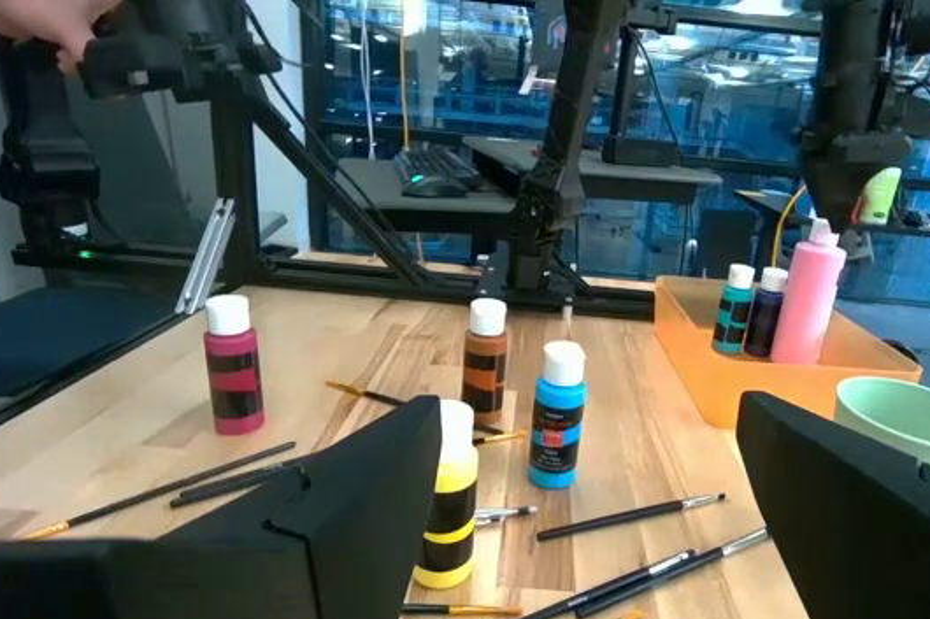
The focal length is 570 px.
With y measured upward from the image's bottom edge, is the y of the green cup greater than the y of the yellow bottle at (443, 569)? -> yes
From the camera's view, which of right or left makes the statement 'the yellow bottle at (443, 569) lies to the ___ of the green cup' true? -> left
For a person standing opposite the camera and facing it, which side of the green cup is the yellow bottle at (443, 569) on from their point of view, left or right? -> right
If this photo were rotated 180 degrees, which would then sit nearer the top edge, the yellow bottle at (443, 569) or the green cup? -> the yellow bottle
